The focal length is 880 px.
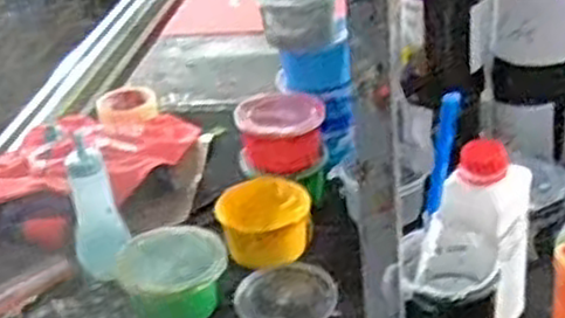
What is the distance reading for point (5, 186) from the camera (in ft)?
3.703

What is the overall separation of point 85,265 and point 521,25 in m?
0.583

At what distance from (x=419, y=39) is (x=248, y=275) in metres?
0.343

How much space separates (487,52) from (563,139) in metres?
0.153

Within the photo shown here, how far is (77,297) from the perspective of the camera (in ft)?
3.283

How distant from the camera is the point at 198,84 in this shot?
4.861ft

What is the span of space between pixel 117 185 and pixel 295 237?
0.245 meters

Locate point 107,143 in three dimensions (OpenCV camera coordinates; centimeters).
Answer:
(-23.2, -2.1, 115.9)

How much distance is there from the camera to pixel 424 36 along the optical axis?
1034 millimetres

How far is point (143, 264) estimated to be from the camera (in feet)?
3.054

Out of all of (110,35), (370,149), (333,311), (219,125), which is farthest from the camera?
(110,35)

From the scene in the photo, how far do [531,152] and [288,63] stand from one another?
1.035 ft

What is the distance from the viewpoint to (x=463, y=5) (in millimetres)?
1005

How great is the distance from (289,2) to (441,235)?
38.5 centimetres

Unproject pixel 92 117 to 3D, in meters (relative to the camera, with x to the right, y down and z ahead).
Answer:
(-0.284, -0.062, 1.314)

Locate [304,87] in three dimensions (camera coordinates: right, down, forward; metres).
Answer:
(0.028, -0.089, 1.088)

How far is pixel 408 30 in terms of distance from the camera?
1038 millimetres

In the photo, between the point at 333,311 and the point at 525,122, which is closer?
the point at 333,311

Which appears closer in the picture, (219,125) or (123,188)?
(123,188)

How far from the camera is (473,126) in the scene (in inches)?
43.73

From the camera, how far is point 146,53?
152.2cm

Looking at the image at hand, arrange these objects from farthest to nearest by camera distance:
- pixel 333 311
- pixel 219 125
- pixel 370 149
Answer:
pixel 219 125
pixel 333 311
pixel 370 149

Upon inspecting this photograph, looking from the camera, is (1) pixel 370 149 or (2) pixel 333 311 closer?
(1) pixel 370 149
